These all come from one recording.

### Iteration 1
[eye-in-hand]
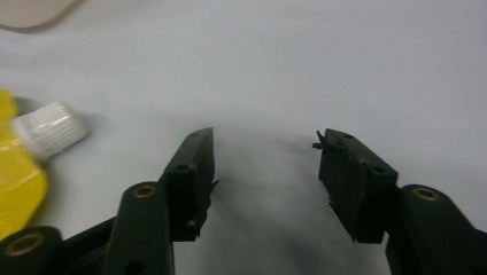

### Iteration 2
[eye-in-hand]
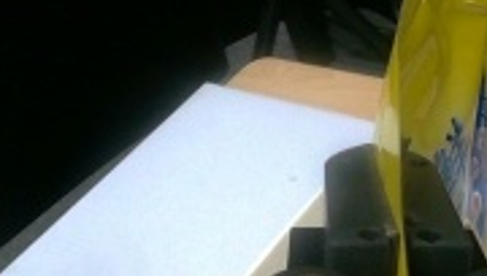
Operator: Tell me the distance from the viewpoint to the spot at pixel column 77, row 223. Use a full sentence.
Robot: The spot at pixel column 77, row 223 is at a depth of 21.3in.
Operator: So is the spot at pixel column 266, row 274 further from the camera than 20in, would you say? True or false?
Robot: false
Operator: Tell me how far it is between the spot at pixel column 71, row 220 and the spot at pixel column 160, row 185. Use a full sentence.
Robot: Measured in 3D, the distance from the spot at pixel column 71, row 220 to the spot at pixel column 160, row 185 is 3.4in.
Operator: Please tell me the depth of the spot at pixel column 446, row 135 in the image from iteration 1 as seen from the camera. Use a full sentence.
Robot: The distance between the lens and the spot at pixel column 446, row 135 in the image from iteration 1 is 5.4in.
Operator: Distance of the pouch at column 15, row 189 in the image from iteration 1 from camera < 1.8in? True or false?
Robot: false
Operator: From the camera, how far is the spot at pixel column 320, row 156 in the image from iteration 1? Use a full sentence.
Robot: The spot at pixel column 320, row 156 in the image from iteration 1 lies at roughly 4.7in from the camera.
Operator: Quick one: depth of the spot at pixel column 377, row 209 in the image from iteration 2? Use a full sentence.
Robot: Measured from the camera, the spot at pixel column 377, row 209 in the image from iteration 2 is 3.4in away.
